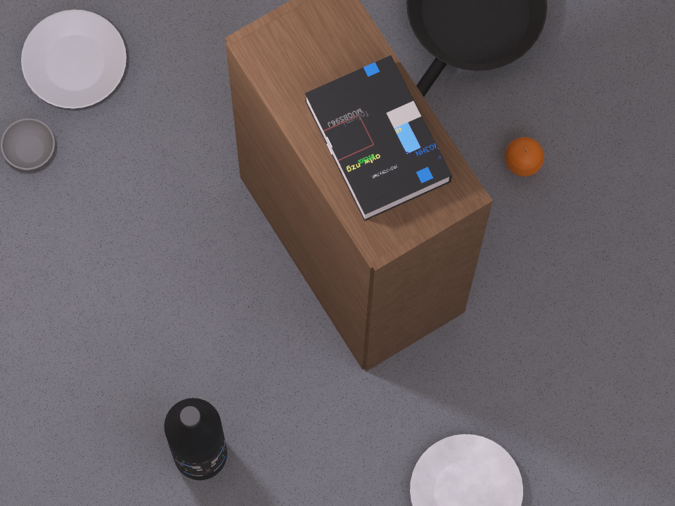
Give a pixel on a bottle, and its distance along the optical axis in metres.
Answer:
(196, 438), 3.520 metres

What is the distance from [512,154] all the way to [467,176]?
0.640m

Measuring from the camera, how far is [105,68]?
12.965 feet

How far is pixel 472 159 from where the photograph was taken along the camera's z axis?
391.9 centimetres

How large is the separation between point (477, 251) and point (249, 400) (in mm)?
543

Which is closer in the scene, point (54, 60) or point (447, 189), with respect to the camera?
point (447, 189)

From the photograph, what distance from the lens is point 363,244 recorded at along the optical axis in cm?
320.8

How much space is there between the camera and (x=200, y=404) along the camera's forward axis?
11.621 feet

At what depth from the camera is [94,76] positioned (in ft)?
12.956

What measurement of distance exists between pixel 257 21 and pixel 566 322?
863mm

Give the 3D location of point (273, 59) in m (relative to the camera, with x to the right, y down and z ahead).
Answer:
(-0.091, -0.274, 3.280)

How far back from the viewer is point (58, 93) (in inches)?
154.88

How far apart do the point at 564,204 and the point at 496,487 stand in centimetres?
49.7

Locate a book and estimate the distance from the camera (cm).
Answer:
(377, 138), 321.6 cm

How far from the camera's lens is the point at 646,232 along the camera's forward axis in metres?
3.887

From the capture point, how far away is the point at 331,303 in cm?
373.3

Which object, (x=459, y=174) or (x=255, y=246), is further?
(x=255, y=246)

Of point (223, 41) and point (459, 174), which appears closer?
point (459, 174)

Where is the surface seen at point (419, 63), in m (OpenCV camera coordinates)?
(0.140, -0.324, 3.964)
